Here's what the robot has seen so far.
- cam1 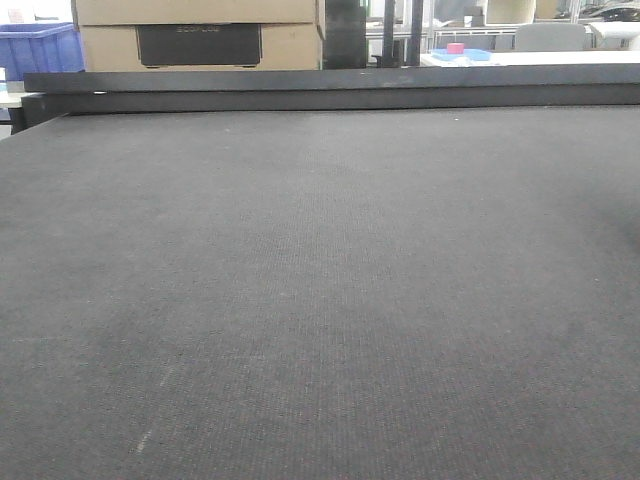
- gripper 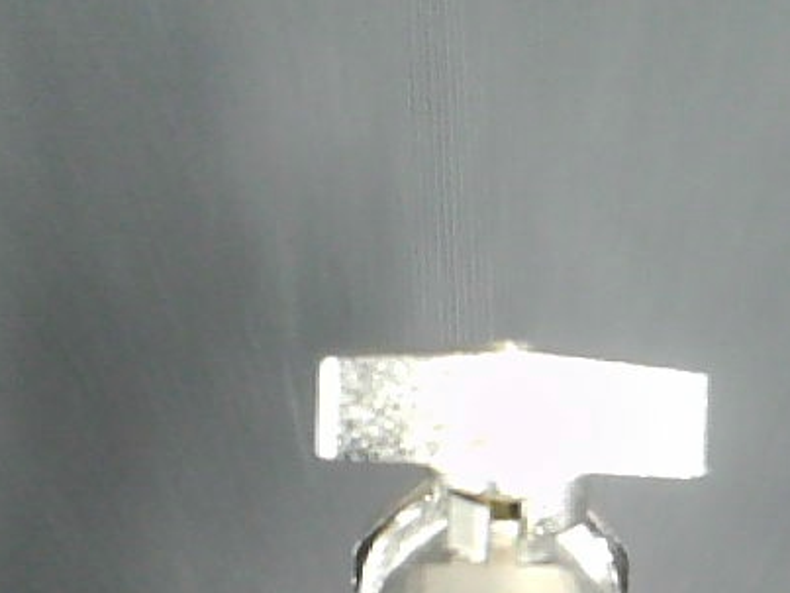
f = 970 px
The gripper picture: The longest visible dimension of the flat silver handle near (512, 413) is 5 centimetres.
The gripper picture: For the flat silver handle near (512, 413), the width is 2 centimetres.
